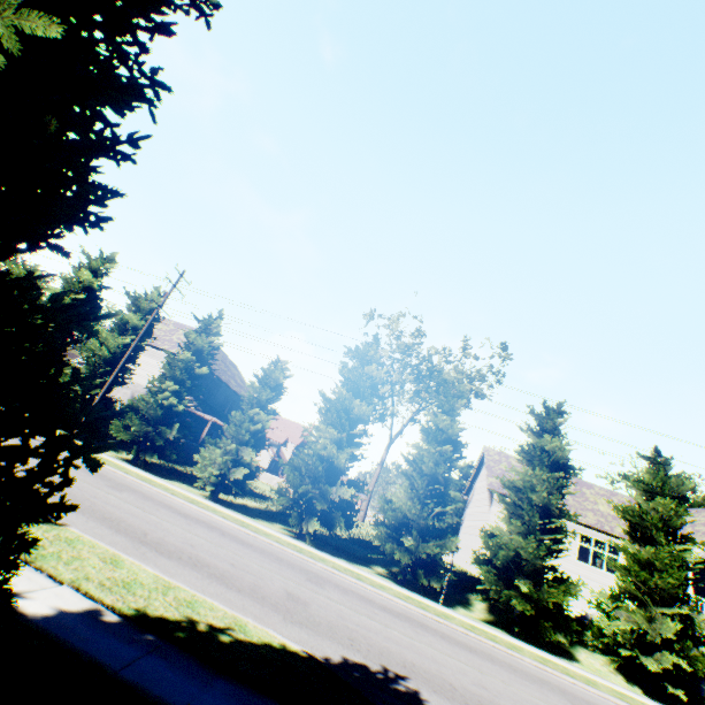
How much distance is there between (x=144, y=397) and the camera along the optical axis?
879 inches

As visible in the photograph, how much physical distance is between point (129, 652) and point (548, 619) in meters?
18.7

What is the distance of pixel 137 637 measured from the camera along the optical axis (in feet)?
15.6

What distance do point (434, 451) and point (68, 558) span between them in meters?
16.2

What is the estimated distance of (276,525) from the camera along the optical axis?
21.2 metres

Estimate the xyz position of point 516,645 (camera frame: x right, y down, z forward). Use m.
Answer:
(6.46, 11.52, 14.60)

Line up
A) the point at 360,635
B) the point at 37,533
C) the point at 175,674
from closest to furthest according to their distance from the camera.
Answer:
the point at 175,674 < the point at 37,533 < the point at 360,635

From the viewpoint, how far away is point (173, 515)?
12876 millimetres

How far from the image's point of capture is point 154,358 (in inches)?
1267

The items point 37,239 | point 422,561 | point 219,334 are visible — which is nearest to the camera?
point 37,239

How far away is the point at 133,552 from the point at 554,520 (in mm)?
18312

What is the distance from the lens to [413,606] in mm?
13971

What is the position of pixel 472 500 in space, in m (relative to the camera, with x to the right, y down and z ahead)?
(11.45, 14.21, 35.42)

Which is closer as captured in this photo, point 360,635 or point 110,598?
point 110,598

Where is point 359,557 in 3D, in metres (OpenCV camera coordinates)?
(0.40, 11.90, 21.50)

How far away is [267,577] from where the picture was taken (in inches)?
399

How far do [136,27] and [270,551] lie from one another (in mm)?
14698

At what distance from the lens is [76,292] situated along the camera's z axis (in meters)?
26.8

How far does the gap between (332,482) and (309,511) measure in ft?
6.20

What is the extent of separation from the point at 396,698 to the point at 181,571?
4922 millimetres

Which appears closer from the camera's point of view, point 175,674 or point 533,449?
point 175,674

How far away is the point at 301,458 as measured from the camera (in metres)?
20.2

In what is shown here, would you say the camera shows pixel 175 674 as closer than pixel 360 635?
Yes
